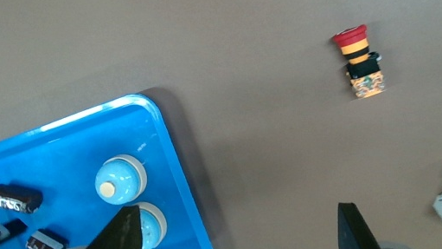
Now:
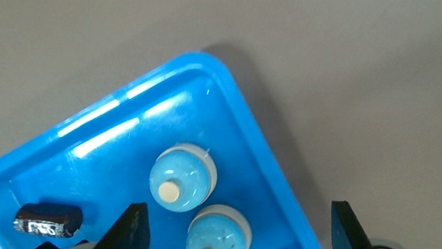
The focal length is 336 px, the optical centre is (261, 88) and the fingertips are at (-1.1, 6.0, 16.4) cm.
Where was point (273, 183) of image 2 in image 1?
[183, 195]
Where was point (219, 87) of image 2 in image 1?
[152, 120]
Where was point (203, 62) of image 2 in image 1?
[143, 101]
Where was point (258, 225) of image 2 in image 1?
[171, 221]
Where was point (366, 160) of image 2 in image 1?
[252, 186]
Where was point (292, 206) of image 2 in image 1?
[192, 211]
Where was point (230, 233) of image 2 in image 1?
[149, 224]
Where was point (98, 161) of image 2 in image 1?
[59, 158]
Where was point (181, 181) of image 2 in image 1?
[117, 183]
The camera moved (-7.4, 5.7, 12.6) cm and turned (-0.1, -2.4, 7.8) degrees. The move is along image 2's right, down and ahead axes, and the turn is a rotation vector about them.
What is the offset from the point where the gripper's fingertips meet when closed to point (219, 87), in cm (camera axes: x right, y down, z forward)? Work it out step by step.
Same point in image 1: (152, 120)
Lens distortion: small
With the camera's turn undone = (152, 120) rotated by (0.1, 2.4, -7.8) degrees = (173, 132)
Shift in x = 173 − 219 = -46 px
Pixels from centre = 173 − 261 = -88 px
Depth = (focal length × move right − pixels from centre × move ahead) / shift = (336 × (-7.4) − (-88) × 12.6) / (-46) = (-2486.4 − (-1108.8)) / (-46) = -1377.6 / (-46) = 29.9 cm
Right of the camera = (x − centre x) × depth / focal length = (219 − 261) × 29.9 / 336 = -3.7 cm
Down from the camera = (y − centre y) × depth / focal length = (87 − 88) × 29.9 / 336 = -0.1 cm
From the fingertips = (right, down, depth) − fingertips = (-3.7, -0.1, 29.9) − (-1.1, 6.0, 16.4) = (-2.6, -6.1, 13.5) cm
Between the fingers? no
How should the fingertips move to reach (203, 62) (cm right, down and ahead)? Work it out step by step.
Same point in image 1: (143, 101)
Lens distortion: small
With the camera's turn undone = (143, 101) rotated by (0.1, 2.4, -7.8) degrees = (161, 115)
Shift in y = 115 − 62 = 53 px
Pixels from centre = 115 − 88 = 27 px
Depth = (focal length × move down − pixels from centre × move ahead) / shift = (336 × 5.7 − 27 × 12.6) / 53 = (1915.2 − 340.2) / 53 = 1575 / 53 = 29.7 cm
Right of the camera = (x − centre x) × depth / focal length = (203 − 261) × 29.7 / 336 = -5.1 cm
Down from the camera = (y − centre y) × depth / focal length = (62 − 88) × 29.7 / 336 = -2.3 cm
From the fingertips = (right, down, depth) − fingertips = (-5.1, -2.3, 29.7) − (-1.1, 6.0, 16.4) = (-4.0, -8.3, 13.3) cm
Between the fingers? no
